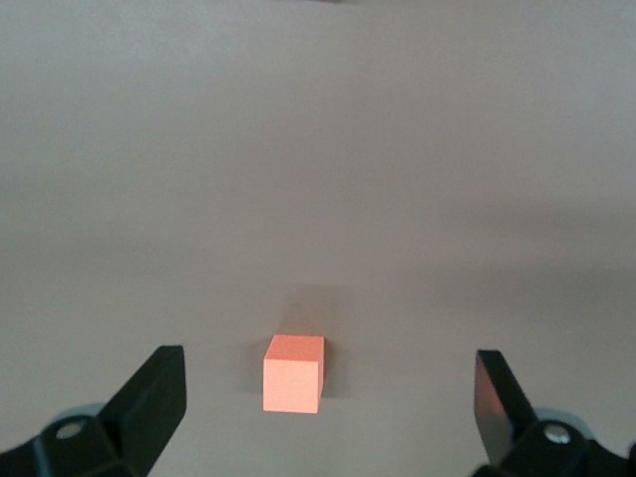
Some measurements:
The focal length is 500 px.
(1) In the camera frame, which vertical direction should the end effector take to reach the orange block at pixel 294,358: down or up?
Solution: Down
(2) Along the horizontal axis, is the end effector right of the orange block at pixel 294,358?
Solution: Yep
